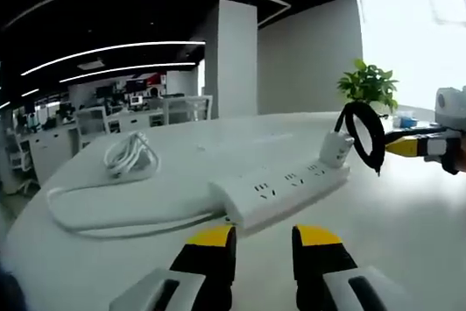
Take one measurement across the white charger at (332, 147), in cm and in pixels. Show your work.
True size ≈ 4.0 cm
Opposite edges: (323, 142), (347, 155)
Size in pixels = √((347 - 323)² + (155 - 142)²) = 27 px
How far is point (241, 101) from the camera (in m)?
3.001
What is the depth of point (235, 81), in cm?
287.1
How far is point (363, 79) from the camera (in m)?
0.872
